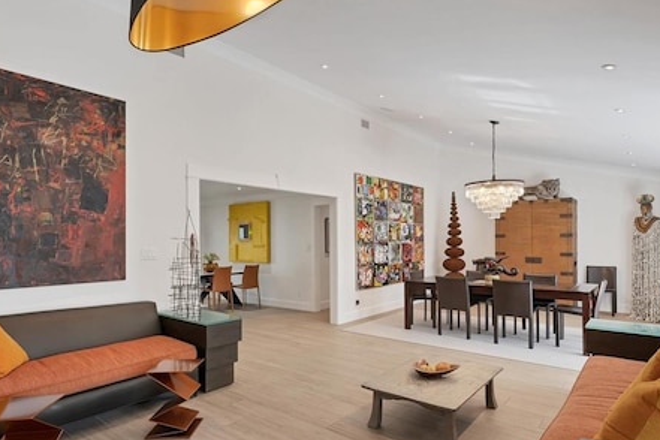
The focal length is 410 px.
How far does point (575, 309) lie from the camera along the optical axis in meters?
5.49

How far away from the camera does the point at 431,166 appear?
30.2 ft

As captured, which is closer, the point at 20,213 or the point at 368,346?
the point at 20,213

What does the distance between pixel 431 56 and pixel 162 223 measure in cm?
320

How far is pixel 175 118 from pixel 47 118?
1185 millimetres

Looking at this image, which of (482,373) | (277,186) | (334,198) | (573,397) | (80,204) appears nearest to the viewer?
(573,397)

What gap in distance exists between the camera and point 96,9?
3.98 metres

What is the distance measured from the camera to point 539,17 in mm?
2984

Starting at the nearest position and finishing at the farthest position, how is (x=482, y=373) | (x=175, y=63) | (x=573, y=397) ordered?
(x=573, y=397) < (x=482, y=373) < (x=175, y=63)

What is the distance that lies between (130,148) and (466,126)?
16.8 ft

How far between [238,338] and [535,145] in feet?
20.0

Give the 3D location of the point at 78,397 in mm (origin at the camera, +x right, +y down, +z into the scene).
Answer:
(-1774, 1260, 2901)

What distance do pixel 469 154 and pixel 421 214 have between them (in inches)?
73.3

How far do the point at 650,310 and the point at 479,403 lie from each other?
5.72 m

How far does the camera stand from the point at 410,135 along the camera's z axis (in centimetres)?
846

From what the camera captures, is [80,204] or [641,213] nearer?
[80,204]

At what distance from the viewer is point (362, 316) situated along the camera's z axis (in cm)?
711

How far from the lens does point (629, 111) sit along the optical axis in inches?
177

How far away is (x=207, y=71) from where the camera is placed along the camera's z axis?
4.83 meters

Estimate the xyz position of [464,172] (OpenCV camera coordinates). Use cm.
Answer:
(306, -105, 930)

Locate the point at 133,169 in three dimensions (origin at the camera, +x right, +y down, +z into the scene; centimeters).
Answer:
(-191, -48, 415)

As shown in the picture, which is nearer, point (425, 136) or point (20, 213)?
point (20, 213)

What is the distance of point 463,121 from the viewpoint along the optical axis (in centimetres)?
665
